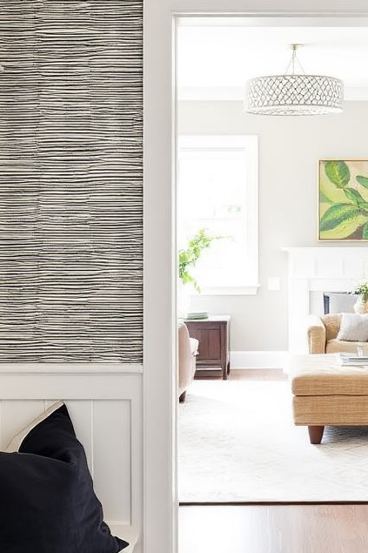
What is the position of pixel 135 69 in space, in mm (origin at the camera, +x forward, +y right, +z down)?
(2743, -140, -606)

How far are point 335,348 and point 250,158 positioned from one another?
2.27 meters

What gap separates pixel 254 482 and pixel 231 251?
3.94m

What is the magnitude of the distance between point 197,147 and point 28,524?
6712mm

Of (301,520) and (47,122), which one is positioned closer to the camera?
(47,122)

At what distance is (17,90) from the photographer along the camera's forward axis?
2.78 meters

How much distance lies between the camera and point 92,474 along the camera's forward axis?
109 inches

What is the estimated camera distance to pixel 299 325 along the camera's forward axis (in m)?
8.51

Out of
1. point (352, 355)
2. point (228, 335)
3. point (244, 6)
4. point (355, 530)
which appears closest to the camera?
point (244, 6)

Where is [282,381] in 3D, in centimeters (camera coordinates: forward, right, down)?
(813, 87, 93)

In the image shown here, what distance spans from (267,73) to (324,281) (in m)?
2.02

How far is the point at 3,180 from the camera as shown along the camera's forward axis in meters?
2.79

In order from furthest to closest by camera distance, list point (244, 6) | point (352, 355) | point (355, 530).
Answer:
point (352, 355) → point (355, 530) → point (244, 6)

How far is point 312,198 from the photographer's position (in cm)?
872

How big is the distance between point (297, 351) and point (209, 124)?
226cm

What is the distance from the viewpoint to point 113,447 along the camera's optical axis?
9.07 ft

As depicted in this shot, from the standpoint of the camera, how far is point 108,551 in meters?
2.47

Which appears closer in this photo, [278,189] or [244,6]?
[244,6]

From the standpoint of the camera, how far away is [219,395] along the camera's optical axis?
24.8 ft

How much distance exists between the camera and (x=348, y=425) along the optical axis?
19.4ft

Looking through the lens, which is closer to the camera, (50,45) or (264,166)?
(50,45)

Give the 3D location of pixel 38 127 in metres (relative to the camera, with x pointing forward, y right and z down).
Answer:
(2.78, -0.42, -0.44)

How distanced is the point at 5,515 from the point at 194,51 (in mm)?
5087
